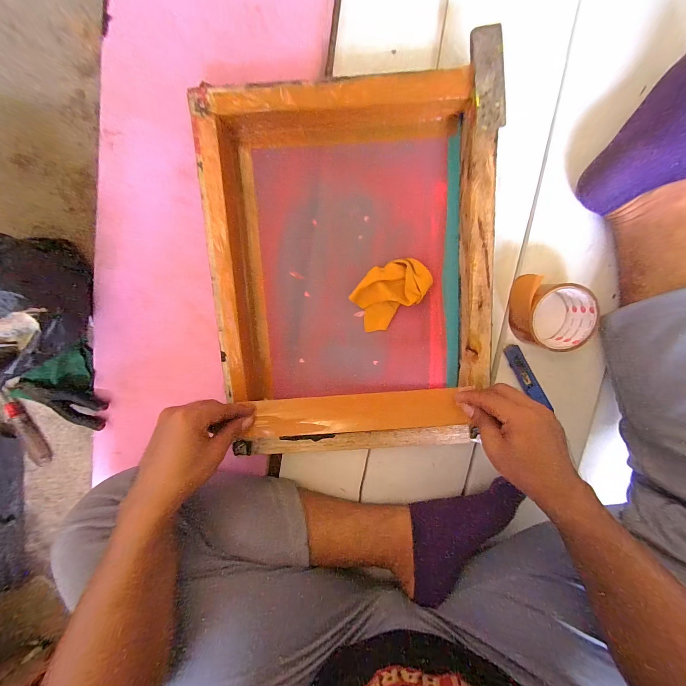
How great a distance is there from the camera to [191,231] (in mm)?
413

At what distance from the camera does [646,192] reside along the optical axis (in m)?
0.352

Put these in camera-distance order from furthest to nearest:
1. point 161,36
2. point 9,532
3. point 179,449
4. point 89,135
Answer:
point 9,532 > point 89,135 > point 161,36 > point 179,449

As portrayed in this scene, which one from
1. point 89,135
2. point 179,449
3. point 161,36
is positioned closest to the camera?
point 179,449

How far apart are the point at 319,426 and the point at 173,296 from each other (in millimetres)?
282

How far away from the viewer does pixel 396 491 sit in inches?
18.76

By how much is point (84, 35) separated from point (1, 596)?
0.846 meters

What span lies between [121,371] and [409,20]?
0.605 m

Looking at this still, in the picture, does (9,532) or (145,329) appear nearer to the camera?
(145,329)

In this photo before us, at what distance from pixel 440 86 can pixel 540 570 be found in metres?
0.606

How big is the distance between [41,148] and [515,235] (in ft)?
2.176

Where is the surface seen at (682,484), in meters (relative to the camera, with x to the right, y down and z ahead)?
(0.374, 0.156, 0.324)

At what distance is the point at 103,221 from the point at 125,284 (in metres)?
0.082

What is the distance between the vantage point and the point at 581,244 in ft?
1.307

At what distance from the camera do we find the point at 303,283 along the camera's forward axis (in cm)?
41.9

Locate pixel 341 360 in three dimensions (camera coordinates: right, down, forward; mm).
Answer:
(-2, 26, 439)

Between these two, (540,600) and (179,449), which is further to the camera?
(540,600)

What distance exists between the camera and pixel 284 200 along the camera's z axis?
1.274 ft

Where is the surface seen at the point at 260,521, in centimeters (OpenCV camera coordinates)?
(-11.1, 24.1, 39.7)

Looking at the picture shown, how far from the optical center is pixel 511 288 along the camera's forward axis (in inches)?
16.41

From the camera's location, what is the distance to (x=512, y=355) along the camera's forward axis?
0.428 meters

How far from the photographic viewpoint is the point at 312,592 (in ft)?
1.273
